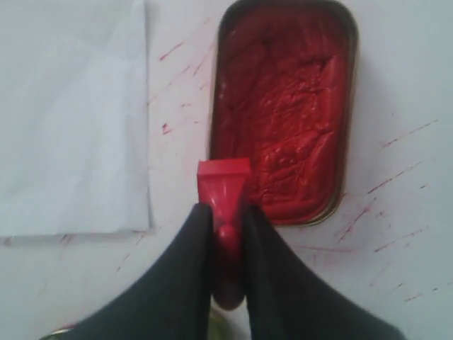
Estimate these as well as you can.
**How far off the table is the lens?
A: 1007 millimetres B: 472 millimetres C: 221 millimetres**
C

